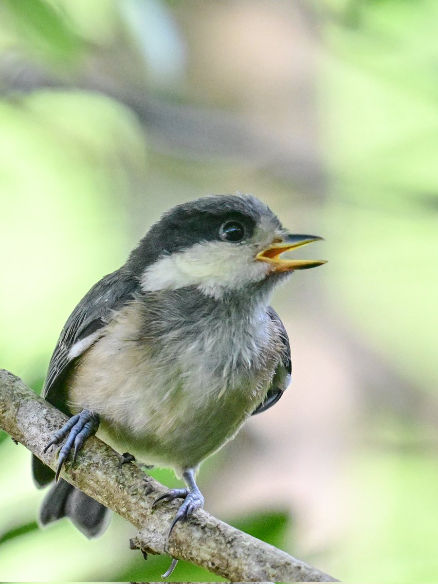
Input: How far away from the viewer does the bird @ (x=172, y=349) sit?
A) 14.3cm
B) 8.4cm
Output: A)
